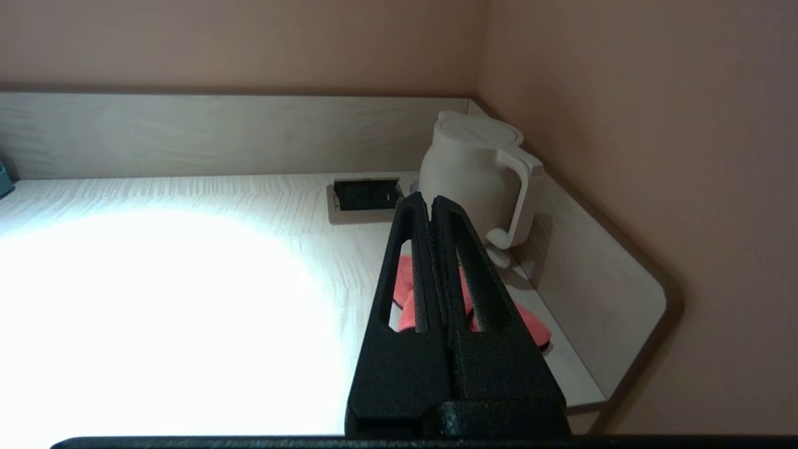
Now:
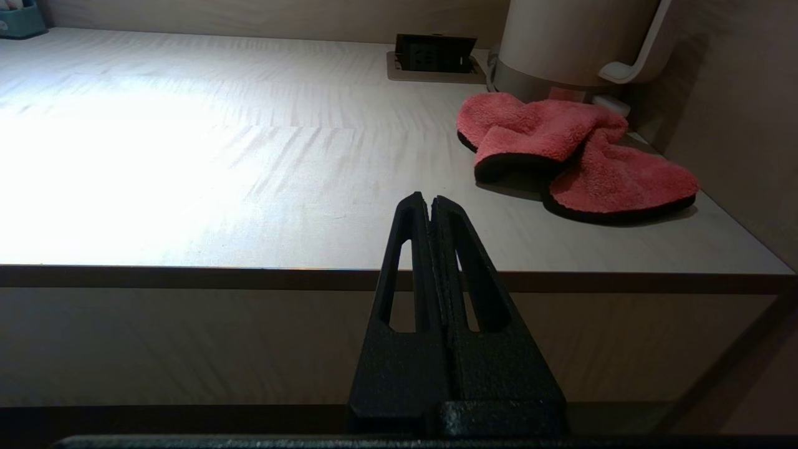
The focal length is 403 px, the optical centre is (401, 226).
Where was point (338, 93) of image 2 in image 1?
[289, 247]
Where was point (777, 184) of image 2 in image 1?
[594, 336]
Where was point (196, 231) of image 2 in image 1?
[198, 423]
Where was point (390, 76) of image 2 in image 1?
[331, 219]
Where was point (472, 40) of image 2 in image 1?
[396, 180]
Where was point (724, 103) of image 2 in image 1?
[565, 269]
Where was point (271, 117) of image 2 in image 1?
[238, 285]
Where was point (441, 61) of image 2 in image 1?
[371, 198]
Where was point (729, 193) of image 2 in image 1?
[573, 332]
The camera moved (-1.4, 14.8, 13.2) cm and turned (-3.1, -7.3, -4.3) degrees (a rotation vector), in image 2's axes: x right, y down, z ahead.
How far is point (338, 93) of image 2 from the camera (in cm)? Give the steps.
Same point in image 1: (289, 247)
Lens distortion: small
With the camera's turn undone = (289, 247) rotated by (3.1, 7.3, 4.3) degrees = (342, 219)
Parallax in y = 219 − 93 = 126 px
Pixels from centre = 219 − 226 = -7 px
Depth = (focal length × move down − pixels from centre × move ahead) ÷ parallax = (403 × 14.8 − (-7) × 13.2) ÷ 126 = (5964.4 − (-92.4)) ÷ 126 = 6056.8 ÷ 126 = 48.1 cm
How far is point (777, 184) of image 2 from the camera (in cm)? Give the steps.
Same point in image 1: (594, 336)
Lens distortion: small
With the camera's turn undone = (594, 336) rotated by (3.1, 7.3, 4.3) degrees = (649, 337)
Parallax in y = 337 − 184 = 153 px
Pixels from centre = 337 − 226 = 111 px
Depth = (focal length × move down − pixels from centre × move ahead) ÷ parallax = (403 × 14.8 − 111 × 13.2) ÷ 153 = (5964.4 − 1465.2) ÷ 153 = 4499.2 ÷ 153 = 29.4 cm
